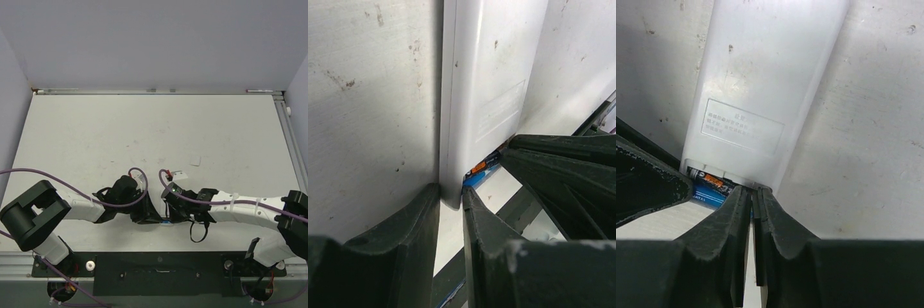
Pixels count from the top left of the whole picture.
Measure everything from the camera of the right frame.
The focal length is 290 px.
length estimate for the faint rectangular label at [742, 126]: 38 mm.
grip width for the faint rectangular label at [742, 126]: 17 mm.
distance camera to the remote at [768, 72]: 125 mm.
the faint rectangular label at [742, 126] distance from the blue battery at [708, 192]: 45 mm.
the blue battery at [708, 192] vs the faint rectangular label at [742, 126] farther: The blue battery.
